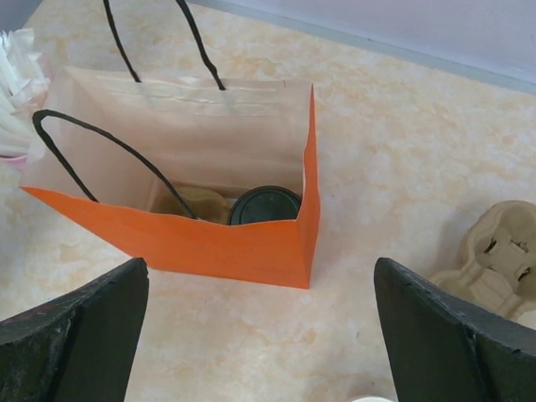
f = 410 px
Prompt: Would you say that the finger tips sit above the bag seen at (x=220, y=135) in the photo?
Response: No.

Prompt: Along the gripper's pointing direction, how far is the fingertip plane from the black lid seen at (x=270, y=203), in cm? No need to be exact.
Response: 20cm.

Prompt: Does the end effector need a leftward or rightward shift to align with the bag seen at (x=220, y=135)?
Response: Left.

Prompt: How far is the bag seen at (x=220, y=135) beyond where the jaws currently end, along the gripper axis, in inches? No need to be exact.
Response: 9in.

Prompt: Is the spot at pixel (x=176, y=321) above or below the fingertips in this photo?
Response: Below.

